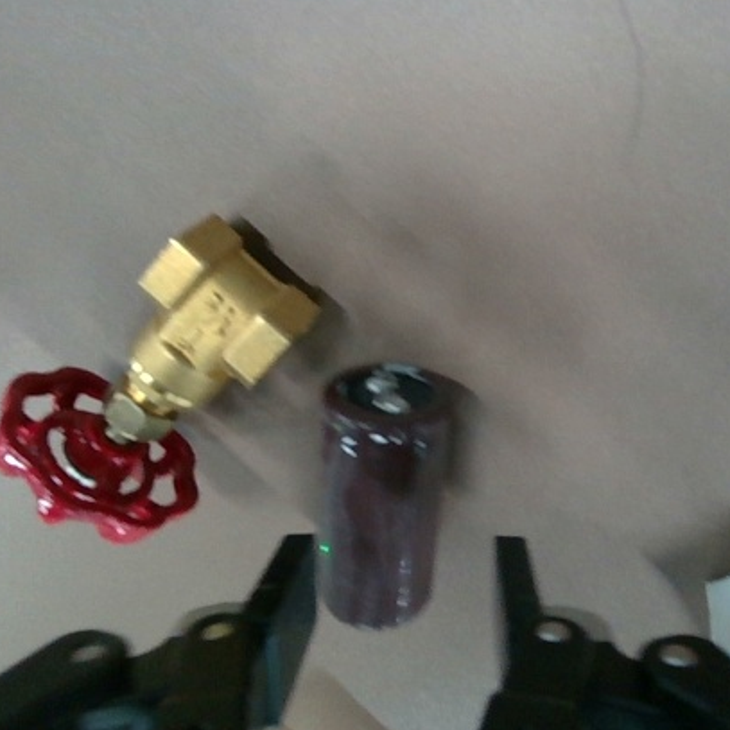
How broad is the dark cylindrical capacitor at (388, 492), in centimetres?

about 2.8cm

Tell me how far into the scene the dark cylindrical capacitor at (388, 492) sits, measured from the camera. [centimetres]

about 15.6cm

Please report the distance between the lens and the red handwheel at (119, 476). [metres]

about 0.168m

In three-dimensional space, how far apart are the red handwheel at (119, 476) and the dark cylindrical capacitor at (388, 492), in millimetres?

about 67mm

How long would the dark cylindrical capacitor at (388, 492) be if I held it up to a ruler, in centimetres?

about 6.5cm

